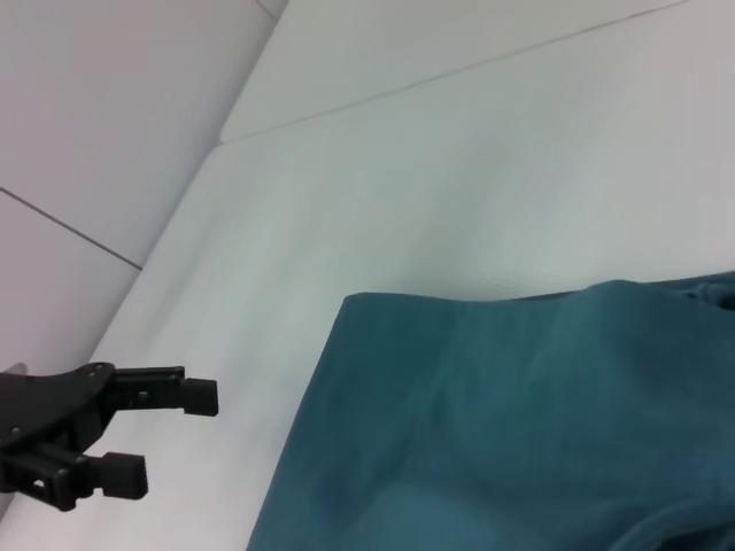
Say which is more distant from the camera: point (298, 44) or point (712, 107).
Answer: point (298, 44)
Any idea how far point (223, 161) is from point (364, 342)?
Answer: about 0.475 meters
Do you think point (316, 126) or point (223, 161) is closer to the camera?
Answer: point (316, 126)
nearer the camera? point (364, 342) or point (277, 69)
Answer: point (364, 342)
